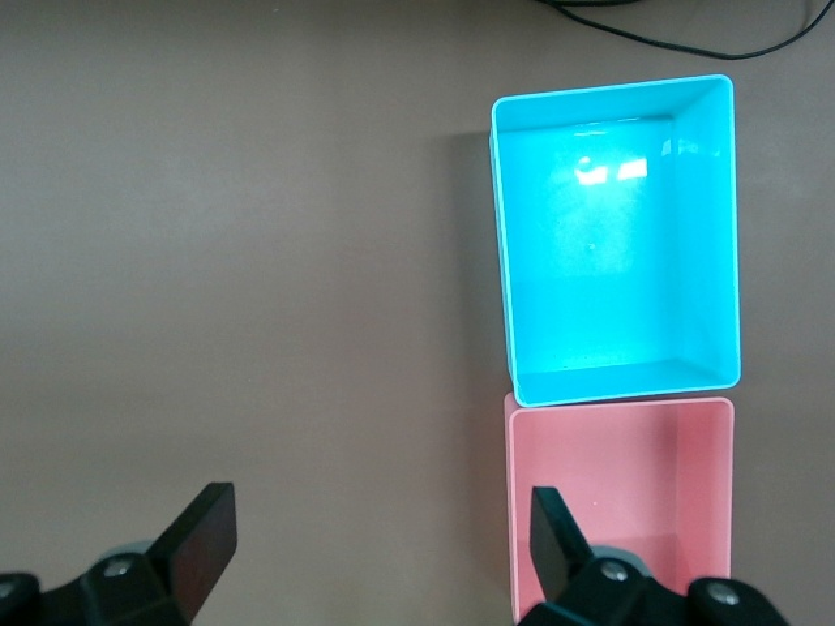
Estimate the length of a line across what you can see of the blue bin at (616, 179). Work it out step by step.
Physical size ≈ 32.1 cm
Edge pixels: (609, 86), (634, 396)
Apparent size = √((634 - 609)² + (396 - 86)²) = 311 px
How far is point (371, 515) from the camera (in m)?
0.656
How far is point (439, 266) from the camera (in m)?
0.619
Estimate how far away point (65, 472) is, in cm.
65.5
